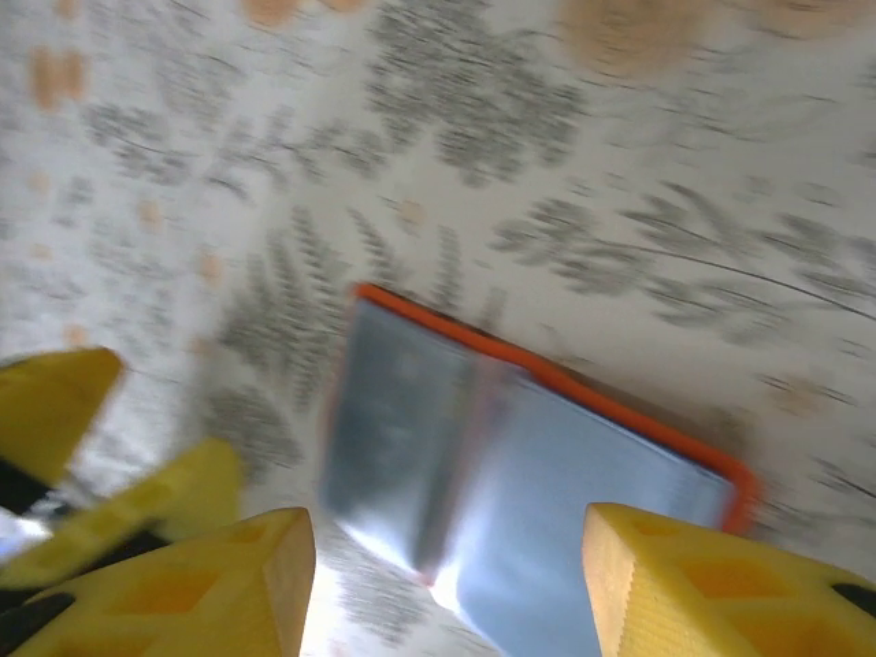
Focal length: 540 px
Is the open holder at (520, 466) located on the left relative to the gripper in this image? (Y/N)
N
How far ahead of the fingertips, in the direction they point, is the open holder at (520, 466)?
66mm
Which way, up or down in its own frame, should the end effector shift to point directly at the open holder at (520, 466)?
down
